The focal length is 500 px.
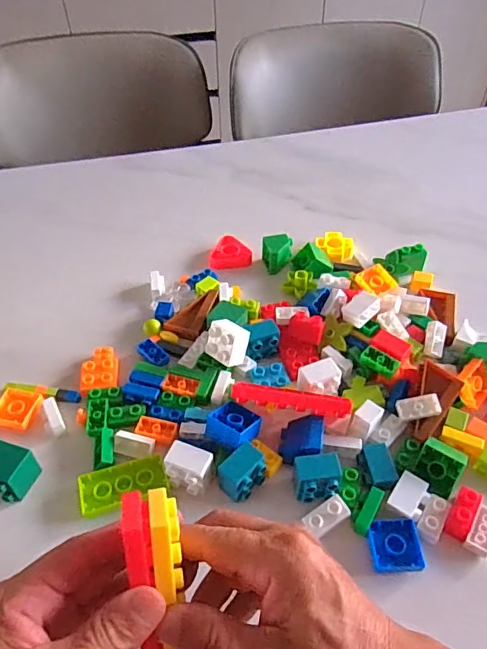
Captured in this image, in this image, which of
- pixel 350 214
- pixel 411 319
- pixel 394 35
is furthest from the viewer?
pixel 394 35

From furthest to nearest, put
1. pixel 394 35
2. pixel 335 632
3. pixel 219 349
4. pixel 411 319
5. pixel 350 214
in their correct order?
pixel 394 35, pixel 350 214, pixel 411 319, pixel 219 349, pixel 335 632

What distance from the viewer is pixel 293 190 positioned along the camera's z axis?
685 millimetres

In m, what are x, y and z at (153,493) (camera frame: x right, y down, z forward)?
(-0.048, 0.089, 0.264)

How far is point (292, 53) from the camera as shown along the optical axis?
108.2 centimetres

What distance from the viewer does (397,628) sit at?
0.25m

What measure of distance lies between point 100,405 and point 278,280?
0.24 meters

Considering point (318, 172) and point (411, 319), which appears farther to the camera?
point (318, 172)

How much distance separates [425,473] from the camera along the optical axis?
0.38 meters

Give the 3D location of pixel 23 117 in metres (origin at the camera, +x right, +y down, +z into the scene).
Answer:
(-0.475, -0.446, 1.077)

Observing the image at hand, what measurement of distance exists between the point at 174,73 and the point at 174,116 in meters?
0.09

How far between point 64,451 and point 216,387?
0.13 m

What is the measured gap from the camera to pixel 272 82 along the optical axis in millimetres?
1102

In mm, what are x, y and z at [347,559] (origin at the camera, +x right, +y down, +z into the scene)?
(73, 164, 348)

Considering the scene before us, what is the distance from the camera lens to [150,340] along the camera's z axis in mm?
477

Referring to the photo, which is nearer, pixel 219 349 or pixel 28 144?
pixel 219 349

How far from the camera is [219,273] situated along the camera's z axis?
56.0 cm

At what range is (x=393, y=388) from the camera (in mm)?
439

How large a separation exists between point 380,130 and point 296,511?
659 mm

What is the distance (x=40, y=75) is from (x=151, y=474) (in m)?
0.99

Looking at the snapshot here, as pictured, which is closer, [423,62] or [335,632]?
[335,632]

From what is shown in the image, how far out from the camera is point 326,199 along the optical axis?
2.197 ft

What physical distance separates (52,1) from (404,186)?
4.916ft
